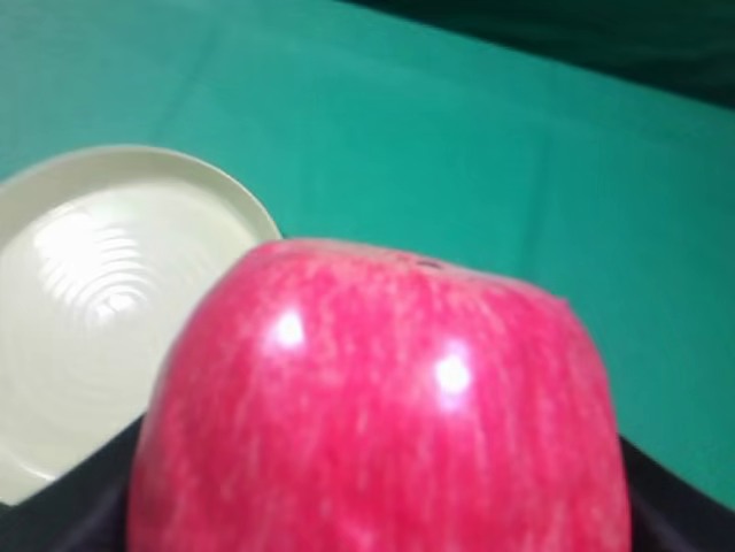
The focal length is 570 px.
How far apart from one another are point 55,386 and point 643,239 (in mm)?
320

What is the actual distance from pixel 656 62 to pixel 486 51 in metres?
0.118

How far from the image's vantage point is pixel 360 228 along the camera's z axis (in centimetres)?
32.3

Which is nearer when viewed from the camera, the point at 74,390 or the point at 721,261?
the point at 74,390

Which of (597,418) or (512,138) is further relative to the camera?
(512,138)

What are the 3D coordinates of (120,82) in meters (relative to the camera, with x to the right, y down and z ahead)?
(-0.158, -0.118, 0.366)

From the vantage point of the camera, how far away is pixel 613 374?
11.31 inches

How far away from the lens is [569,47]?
405 mm

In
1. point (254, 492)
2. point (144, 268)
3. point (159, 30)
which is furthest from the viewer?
point (159, 30)

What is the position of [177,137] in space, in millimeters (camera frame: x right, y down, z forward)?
(-115, -79, 348)

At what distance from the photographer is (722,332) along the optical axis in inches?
11.79

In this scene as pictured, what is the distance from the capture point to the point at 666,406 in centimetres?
28.1

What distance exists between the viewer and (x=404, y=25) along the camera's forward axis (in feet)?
1.292

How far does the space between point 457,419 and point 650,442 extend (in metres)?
0.253

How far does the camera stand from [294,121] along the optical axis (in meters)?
0.356

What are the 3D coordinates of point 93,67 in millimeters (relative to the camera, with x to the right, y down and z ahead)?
(-177, -129, 371)

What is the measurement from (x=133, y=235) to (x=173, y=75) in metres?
0.120

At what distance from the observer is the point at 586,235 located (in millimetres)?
324

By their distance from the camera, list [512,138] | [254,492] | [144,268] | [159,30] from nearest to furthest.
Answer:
[254,492] < [144,268] < [512,138] < [159,30]

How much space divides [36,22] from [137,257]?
20.5cm

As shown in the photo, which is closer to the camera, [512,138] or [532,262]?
[532,262]

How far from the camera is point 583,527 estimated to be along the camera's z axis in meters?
0.066

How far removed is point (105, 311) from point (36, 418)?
5.8 centimetres
